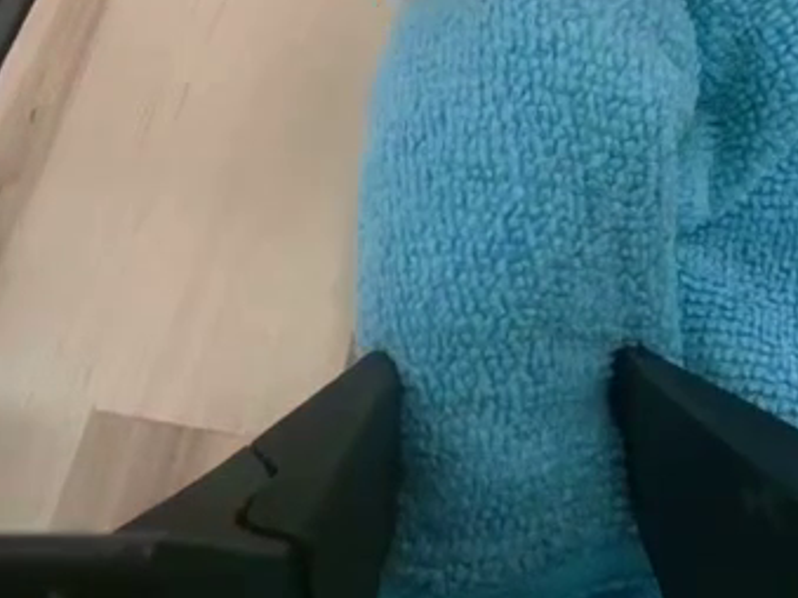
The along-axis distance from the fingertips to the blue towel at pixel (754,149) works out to 0.8 in.
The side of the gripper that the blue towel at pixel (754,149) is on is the right.
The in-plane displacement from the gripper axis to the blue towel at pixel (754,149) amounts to 1.5 in right and 1.1 in up.
